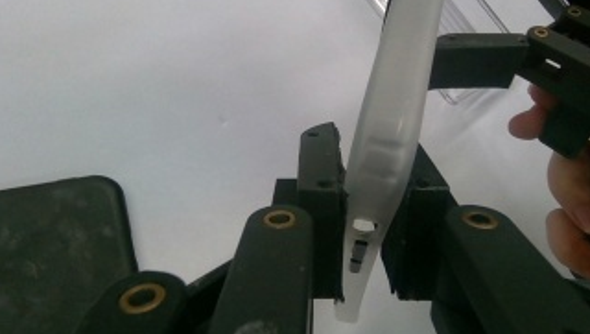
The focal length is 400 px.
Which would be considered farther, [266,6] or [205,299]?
[266,6]

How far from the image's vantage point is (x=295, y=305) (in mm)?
55

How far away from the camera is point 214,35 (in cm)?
25.6

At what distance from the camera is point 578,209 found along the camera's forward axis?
0.170m

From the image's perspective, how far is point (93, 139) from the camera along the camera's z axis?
20.9 centimetres

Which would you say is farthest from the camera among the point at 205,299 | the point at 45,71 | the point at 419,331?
the point at 419,331

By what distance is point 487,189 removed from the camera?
302mm

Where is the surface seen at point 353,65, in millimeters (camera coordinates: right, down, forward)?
(43, -75, 292)

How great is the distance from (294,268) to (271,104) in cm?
20.1

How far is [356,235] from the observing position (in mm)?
89

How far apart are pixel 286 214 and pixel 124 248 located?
0.454ft

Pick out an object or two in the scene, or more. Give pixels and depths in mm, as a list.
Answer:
- frosted case [402,71]: 78 mm
- black phone [15,274]: 170 mm

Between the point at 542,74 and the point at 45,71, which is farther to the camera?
the point at 45,71

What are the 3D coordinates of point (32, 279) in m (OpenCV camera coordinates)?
(-0.109, 0.046, 0.172)

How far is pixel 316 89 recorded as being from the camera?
272 mm

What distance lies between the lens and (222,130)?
23.6 centimetres

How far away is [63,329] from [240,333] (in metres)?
0.155

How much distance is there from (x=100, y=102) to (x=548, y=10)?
46.0cm
